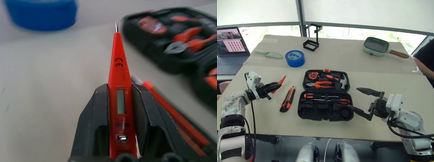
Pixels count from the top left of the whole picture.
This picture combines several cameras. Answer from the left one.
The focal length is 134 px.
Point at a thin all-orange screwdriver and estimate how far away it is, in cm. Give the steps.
Position in the image: (118, 79)
Edge pixels: (109, 90), (131, 89)
Size in the image = √((131 - 109)² + (90 - 89)²) = 22 px
Actual size ≈ 1.5 cm
Distance from the camera = focal length × actual size / size in the image = 134 × 1.5 / 22 = 9.1 cm
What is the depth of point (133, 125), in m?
0.08
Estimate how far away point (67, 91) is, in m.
0.15
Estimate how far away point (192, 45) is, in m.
0.20
